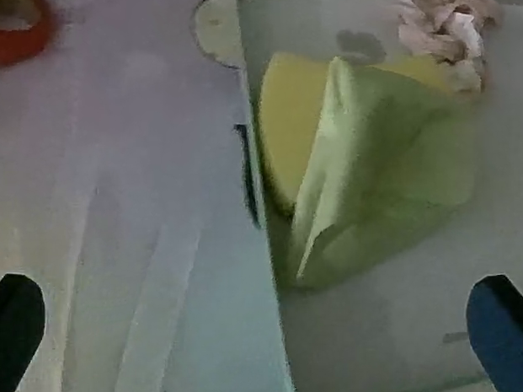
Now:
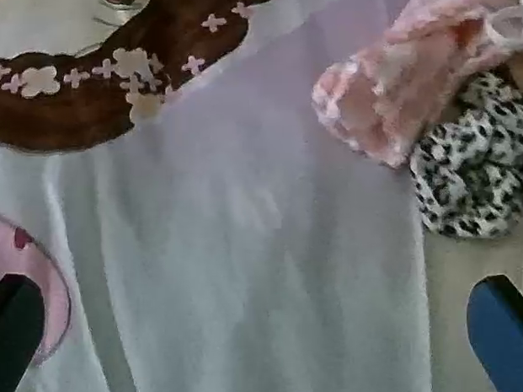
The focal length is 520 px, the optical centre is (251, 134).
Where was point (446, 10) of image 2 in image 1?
out of view
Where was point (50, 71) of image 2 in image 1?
out of view
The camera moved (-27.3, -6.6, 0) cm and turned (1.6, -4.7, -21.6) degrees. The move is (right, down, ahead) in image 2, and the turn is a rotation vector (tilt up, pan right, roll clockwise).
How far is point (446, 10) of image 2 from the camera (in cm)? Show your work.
Match in image 1: out of view, so can't triangulate
Depth ≈ 21.5 cm
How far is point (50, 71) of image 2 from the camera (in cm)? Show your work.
Match in image 1: out of view, so can't triangulate
Depth ≈ 20.7 cm
